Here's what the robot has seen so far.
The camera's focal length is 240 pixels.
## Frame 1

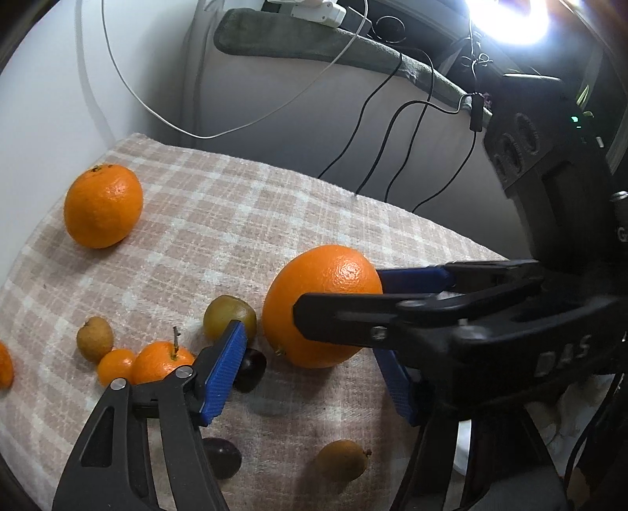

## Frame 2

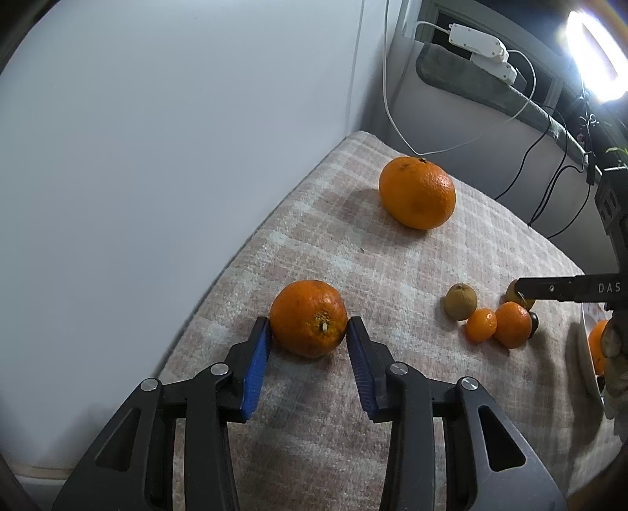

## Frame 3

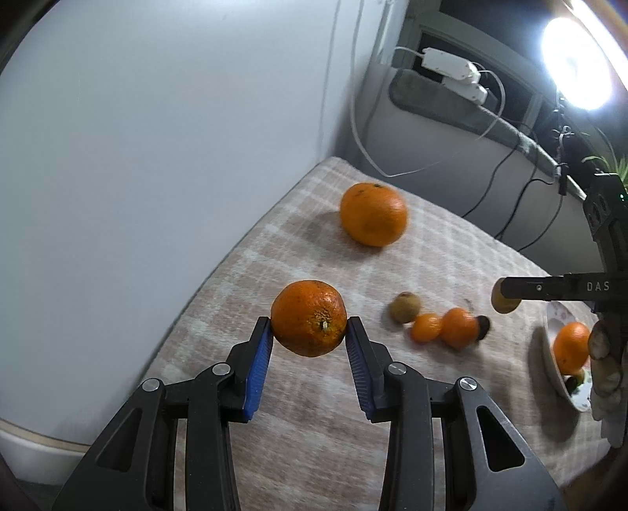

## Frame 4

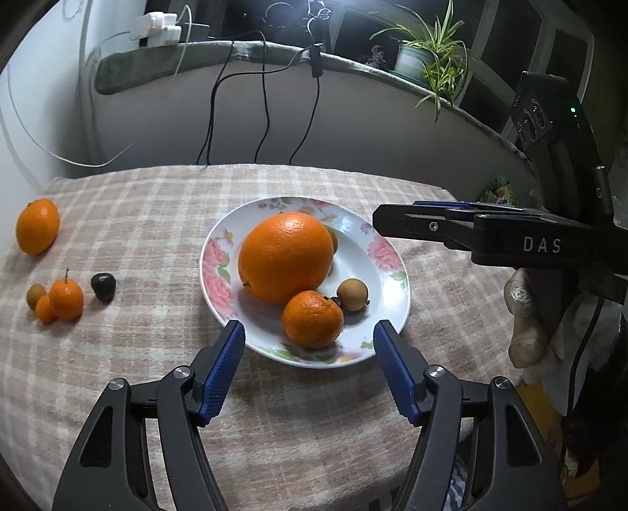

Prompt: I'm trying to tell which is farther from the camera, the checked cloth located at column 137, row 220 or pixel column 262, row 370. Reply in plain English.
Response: Farther: the checked cloth located at column 137, row 220

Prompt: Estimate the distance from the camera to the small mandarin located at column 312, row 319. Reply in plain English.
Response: Depth: 0.142 m.

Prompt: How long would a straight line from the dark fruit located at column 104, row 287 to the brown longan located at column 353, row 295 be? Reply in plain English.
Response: Approximately 0.213 m.

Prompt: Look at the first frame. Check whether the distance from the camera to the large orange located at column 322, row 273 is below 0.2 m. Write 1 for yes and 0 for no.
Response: 1

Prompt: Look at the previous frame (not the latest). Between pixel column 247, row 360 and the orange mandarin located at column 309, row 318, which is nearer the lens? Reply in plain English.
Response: Closer: pixel column 247, row 360

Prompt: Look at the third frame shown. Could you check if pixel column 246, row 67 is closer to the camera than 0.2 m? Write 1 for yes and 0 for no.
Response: 1

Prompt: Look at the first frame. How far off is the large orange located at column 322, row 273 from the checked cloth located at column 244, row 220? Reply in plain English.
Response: My estimate is 0.114 m.

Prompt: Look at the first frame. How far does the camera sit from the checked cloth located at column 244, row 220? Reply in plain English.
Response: Estimated at 0.202 m.

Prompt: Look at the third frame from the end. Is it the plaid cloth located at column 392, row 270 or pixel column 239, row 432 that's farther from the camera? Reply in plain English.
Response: The plaid cloth located at column 392, row 270 lies farther out.

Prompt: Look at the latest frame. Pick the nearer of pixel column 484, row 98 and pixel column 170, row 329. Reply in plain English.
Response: It's pixel column 170, row 329.

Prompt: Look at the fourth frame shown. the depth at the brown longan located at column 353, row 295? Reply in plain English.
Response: The camera is 0.188 m from the brown longan located at column 353, row 295.

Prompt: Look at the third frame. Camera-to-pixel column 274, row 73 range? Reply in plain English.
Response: About 0.139 m.

